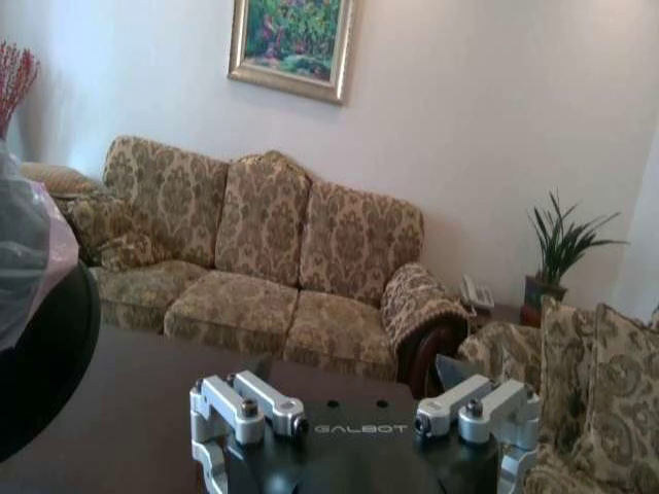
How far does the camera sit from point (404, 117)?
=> 2.34 metres.
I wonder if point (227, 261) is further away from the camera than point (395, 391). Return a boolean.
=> True
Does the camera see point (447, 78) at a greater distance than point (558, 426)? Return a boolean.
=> True
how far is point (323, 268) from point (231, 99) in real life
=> 1.11 metres.
